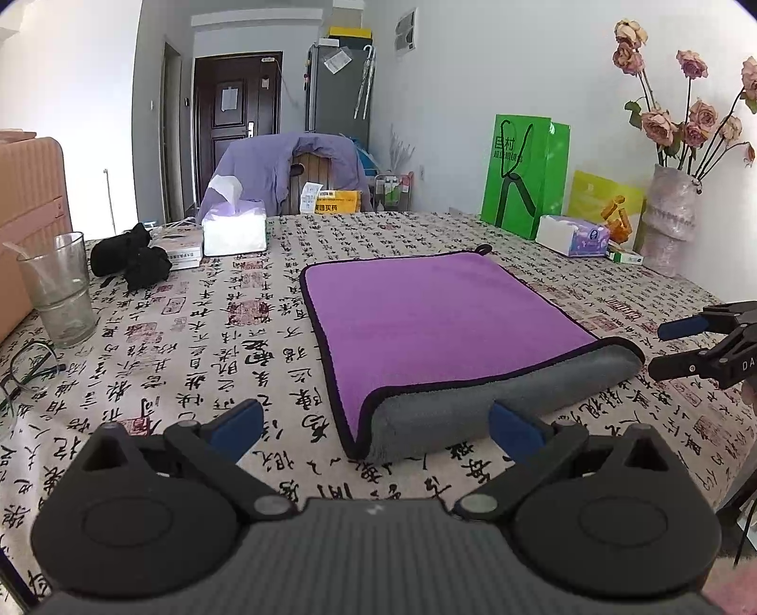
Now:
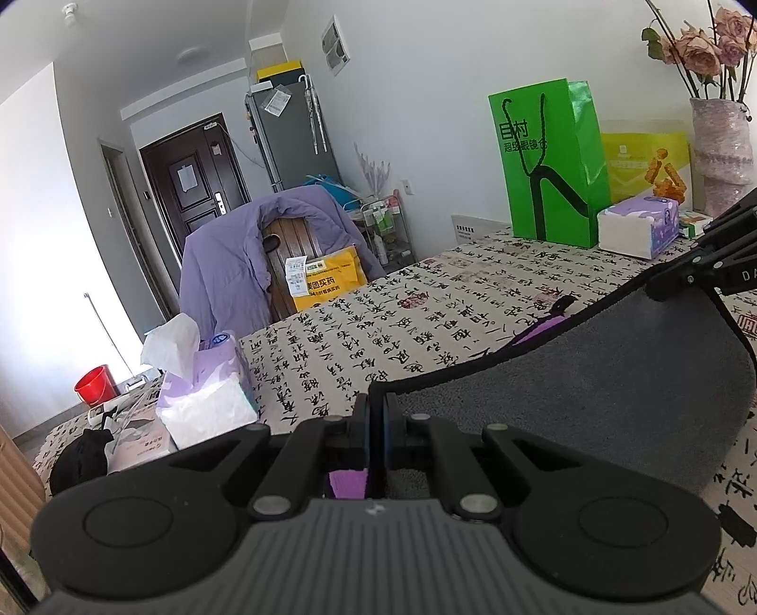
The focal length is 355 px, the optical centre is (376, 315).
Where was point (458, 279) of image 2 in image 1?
[424, 226]
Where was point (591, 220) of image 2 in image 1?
[535, 219]
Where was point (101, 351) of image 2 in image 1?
[98, 224]
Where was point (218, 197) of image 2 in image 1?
[250, 126]
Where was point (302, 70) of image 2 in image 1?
[370, 40]
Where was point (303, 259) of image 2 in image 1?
[319, 186]
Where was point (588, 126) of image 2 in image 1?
[559, 156]
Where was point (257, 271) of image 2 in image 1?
[278, 186]
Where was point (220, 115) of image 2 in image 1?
[280, 53]
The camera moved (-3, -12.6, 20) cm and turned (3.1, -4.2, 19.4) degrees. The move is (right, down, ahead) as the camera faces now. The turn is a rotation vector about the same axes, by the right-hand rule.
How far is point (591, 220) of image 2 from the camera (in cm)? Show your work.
Same point in image 1: (535, 219)
Lens distortion: too large to triangulate
Depth: about 46.7 cm
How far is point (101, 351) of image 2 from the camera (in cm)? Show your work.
Same point in image 1: (98, 224)
Lens distortion: too large to triangulate
Depth: about 213.5 cm
